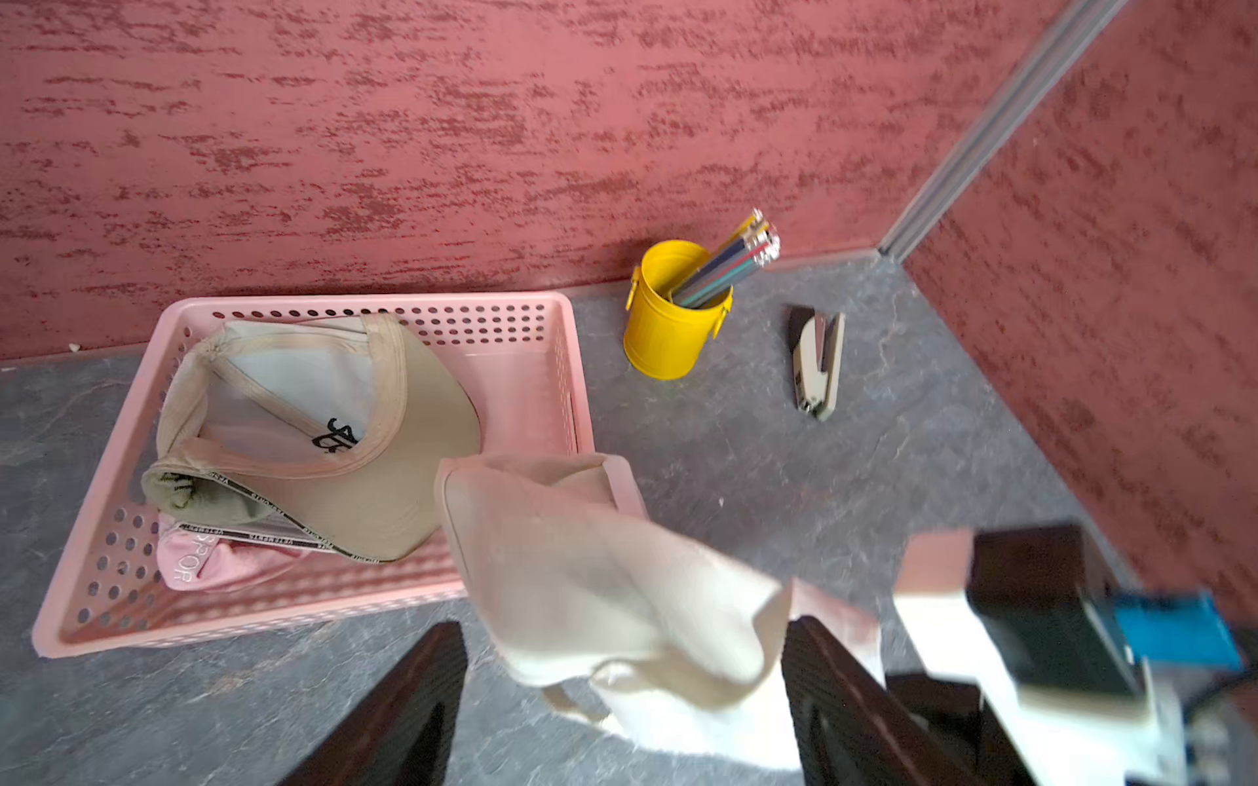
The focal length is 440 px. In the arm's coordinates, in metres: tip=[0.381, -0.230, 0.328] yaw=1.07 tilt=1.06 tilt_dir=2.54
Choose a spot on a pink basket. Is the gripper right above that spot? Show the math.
Pink basket: pixel (504, 336)
Spot straight below the gripper: (555, 685)
Error right in the image ≈ -0.082 m
Error up in the image ≈ 0.297 m
Image right, in the arm's axes = (cos(yaw), sin(yaw)) = (cos(1.07), sin(1.07)) = (0.480, 0.877)
Image up, in the arm's axes = (-sin(yaw), cos(yaw)) = (-0.877, 0.480)
Move = error right × image right + error up × image up = -0.082 × (0.480, 0.877) + 0.297 × (-0.877, 0.480) = (-0.300, 0.071) m
New position = tip + move = (0.381, -0.230) + (-0.300, 0.071) = (0.081, -0.159) m
Length of the move = √((-0.300)² + 0.071²) = 0.308 m
Lined up (within 0.02 m)? 0.308 ≥ 0.02, so no
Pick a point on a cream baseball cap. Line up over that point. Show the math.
Cream baseball cap: pixel (312, 421)
Spot straight below the gripper: (555, 685)
Error right in the image ≈ -0.231 m
Error up in the image ≈ 0.183 m
Image right, in the arm's axes = (cos(yaw), sin(yaw)) = (cos(1.07), sin(1.07)) = (0.480, 0.877)
Image up, in the arm's axes = (-sin(yaw), cos(yaw)) = (-0.877, 0.480)
Move = error right × image right + error up × image up = -0.231 × (0.480, 0.877) + 0.183 × (-0.877, 0.480) = (-0.271, -0.115) m
New position = tip + move = (0.381, -0.230) + (-0.271, -0.115) = (0.110, -0.345) m
Length of the move = √((-0.271)² + (-0.115)²) = 0.294 m
Lined up already (within 0.02 m)? 0.294 ≥ 0.02, so no
